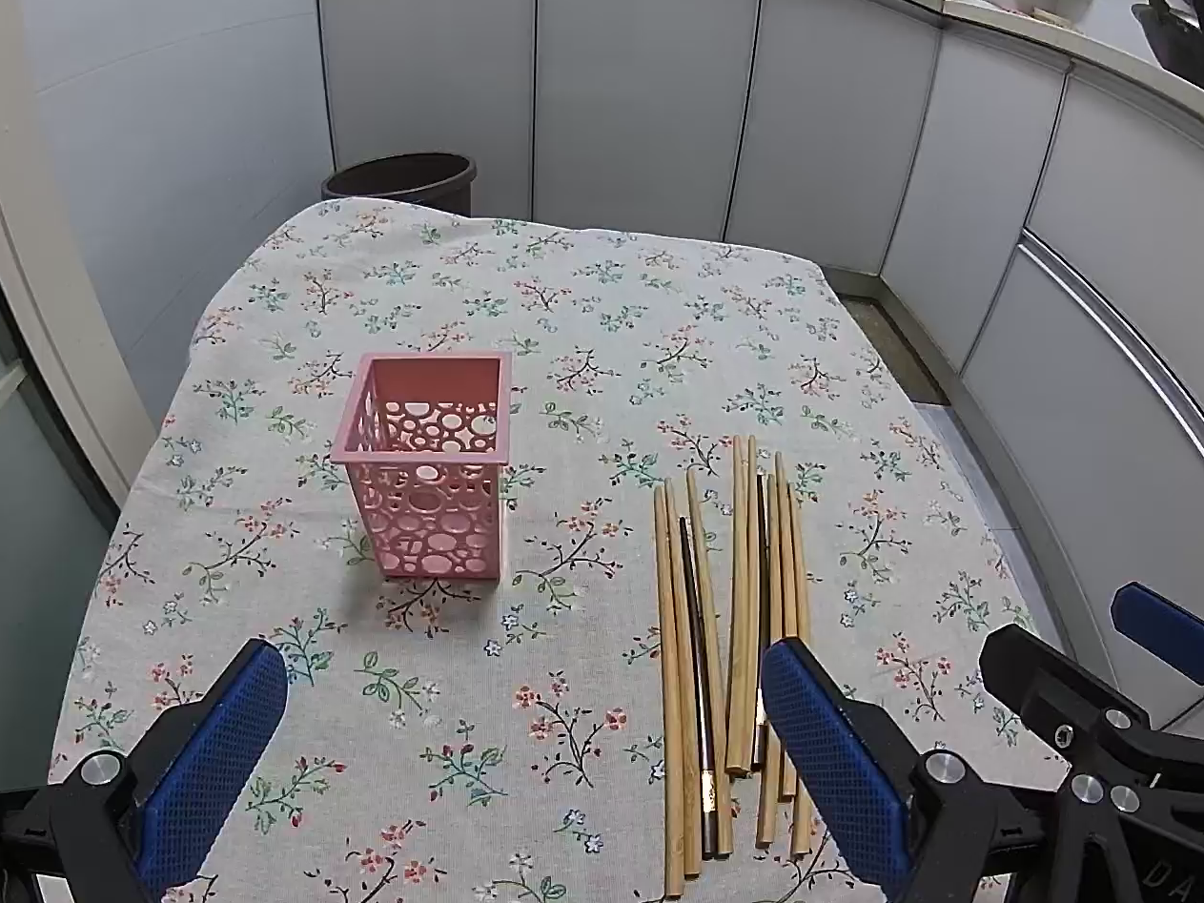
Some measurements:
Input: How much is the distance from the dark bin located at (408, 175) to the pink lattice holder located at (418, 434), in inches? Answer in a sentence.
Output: The vector from the dark bin located at (408, 175) to the pink lattice holder located at (418, 434) has a length of 32.3 inches.
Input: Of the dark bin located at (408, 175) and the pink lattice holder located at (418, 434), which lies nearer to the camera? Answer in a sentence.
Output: The nearer to the camera, of the dark bin located at (408, 175) and the pink lattice holder located at (418, 434), is the pink lattice holder.
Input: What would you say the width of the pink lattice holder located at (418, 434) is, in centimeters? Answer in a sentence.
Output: Edge to edge, the pink lattice holder located at (418, 434) spans 7.2 centimeters.
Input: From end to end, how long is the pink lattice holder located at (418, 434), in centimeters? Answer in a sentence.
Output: The estimated length of the pink lattice holder located at (418, 434) is 11.7 centimeters.
